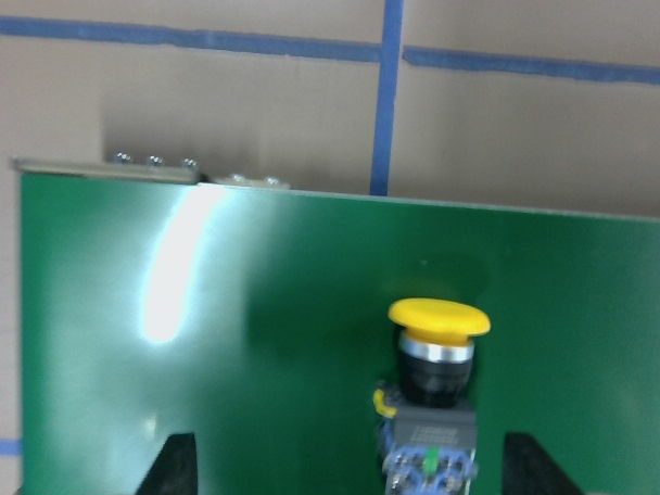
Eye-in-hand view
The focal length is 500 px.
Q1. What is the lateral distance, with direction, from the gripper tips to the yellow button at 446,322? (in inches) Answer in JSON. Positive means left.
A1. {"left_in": -1.7}

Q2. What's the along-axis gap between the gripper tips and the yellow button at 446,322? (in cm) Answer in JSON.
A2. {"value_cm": 5.9}

